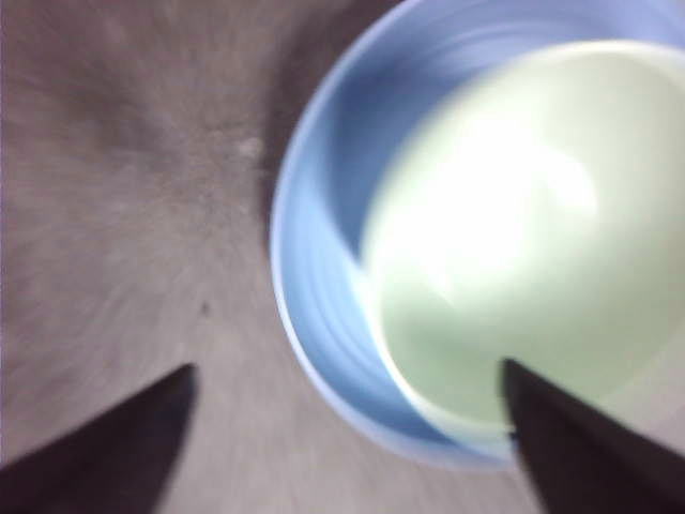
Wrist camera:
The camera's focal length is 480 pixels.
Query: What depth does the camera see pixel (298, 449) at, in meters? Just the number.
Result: 0.238
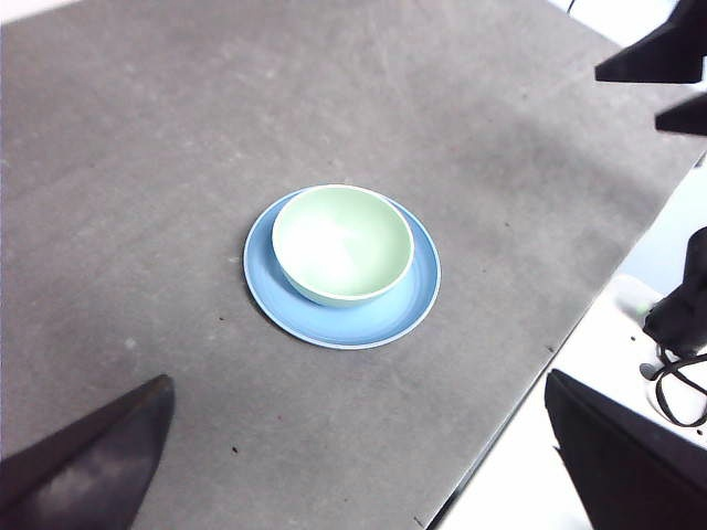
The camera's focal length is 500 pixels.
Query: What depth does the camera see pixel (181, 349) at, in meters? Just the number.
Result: 0.456
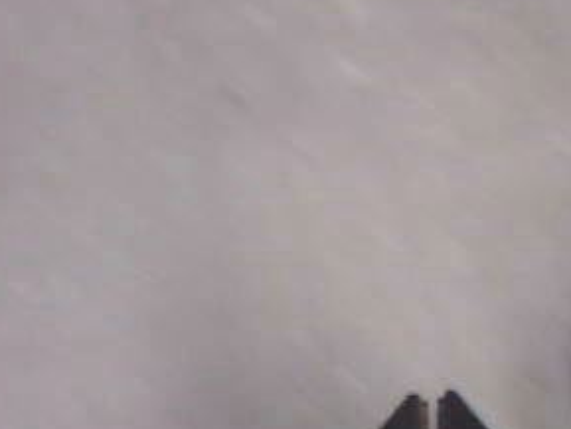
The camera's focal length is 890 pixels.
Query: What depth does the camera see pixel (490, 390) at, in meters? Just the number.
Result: 0.398
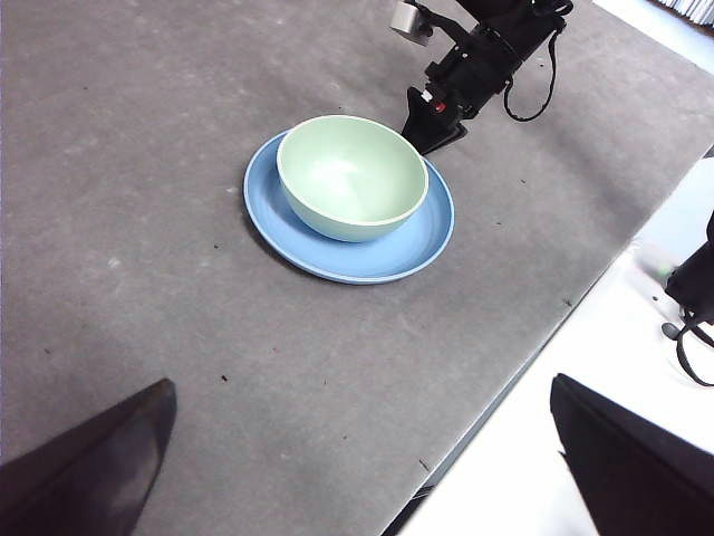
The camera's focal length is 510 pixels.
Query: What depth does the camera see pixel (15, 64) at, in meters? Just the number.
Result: 0.525
